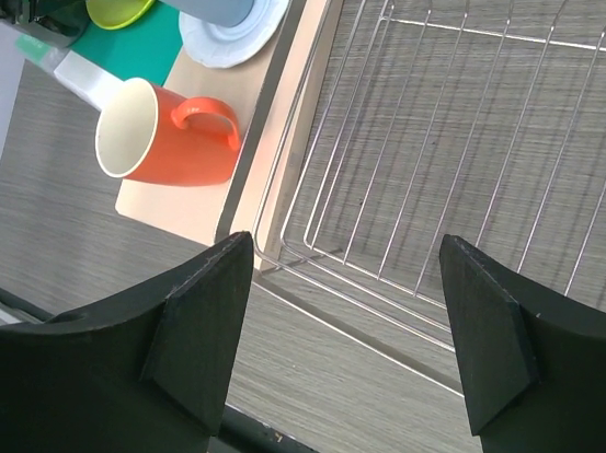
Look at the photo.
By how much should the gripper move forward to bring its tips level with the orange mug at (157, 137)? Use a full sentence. Along the tool axis, the orange mug at (157, 137) sits beyond the tool tip by 155mm.
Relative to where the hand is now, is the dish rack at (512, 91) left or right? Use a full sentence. With respect to the fingers, the dish rack at (512, 91) is located on the right.
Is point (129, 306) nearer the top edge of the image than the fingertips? No.
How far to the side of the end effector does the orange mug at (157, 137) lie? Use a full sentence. To be in line with the orange mug at (157, 137), the fingertips should slide 144mm left.
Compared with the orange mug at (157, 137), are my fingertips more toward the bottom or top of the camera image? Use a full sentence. The fingertips are closer to the bottom edge than the orange mug at (157, 137).
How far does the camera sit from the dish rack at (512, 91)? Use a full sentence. Relative to the camera, the dish rack at (512, 91) sits at a depth of 315mm.
